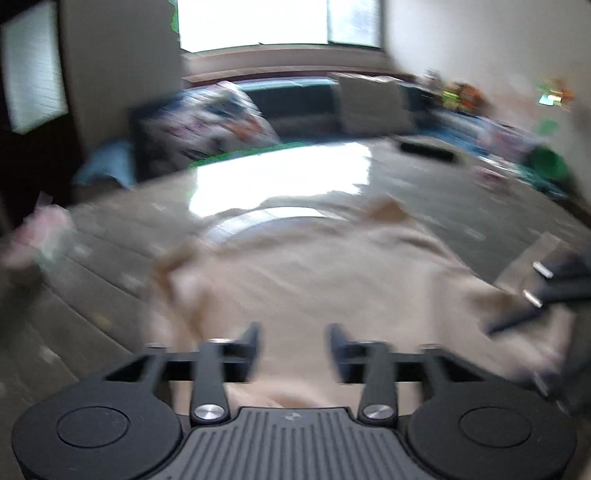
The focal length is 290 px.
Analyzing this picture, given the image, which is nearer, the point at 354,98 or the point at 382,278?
the point at 382,278

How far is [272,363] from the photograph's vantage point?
0.688 feet

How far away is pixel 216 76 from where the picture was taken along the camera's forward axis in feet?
6.004

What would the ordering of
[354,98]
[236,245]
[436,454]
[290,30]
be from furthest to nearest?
[290,30] > [354,98] > [236,245] > [436,454]

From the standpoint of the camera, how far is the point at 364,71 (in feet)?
7.640

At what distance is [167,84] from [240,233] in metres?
1.724

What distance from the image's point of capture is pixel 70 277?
291 mm

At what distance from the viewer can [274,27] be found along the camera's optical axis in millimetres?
2165

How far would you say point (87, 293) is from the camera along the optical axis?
269 millimetres

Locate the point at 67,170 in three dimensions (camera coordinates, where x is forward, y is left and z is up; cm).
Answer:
(152.5, 159.6, 52.4)

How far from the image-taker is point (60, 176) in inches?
60.20

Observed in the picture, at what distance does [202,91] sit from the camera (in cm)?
152.0

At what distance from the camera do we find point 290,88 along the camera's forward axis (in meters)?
1.734

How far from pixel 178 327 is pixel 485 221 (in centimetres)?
43.4

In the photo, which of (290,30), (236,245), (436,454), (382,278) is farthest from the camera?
(290,30)

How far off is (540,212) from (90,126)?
2179 millimetres

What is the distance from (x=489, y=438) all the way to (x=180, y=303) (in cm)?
27.2

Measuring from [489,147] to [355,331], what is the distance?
2.021m

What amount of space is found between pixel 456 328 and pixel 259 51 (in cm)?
260.8

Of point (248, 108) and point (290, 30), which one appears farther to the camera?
point (290, 30)

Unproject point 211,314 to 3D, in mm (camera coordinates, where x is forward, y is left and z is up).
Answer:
(250, 77, -67)

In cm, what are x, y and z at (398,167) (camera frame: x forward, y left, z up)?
(53.5, -20.2, 14.6)

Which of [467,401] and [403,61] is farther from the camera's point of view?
[403,61]
